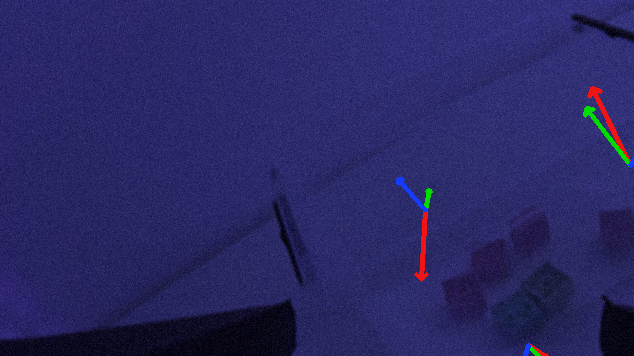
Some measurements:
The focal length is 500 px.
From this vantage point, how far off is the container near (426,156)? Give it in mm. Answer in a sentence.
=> It's roughly 427mm from the lens.
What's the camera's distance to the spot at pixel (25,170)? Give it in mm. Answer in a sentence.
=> The camera is 532mm from the spot at pixel (25,170).
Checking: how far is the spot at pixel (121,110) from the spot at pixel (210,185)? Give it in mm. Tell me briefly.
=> Roughly 148mm.
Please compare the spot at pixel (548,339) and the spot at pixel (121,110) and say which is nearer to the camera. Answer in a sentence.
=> The spot at pixel (548,339) is nearer the lens.
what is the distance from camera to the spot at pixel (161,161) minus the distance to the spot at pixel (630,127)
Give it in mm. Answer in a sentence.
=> It's 349mm farther away.
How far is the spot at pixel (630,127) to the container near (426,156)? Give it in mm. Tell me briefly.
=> roughly 201mm
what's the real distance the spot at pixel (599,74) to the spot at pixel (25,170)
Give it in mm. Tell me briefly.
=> 612mm or so.
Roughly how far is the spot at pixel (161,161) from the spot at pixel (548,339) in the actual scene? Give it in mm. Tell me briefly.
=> Best guess: 464mm.
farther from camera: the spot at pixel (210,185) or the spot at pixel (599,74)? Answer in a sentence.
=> The spot at pixel (210,185) is deeper.
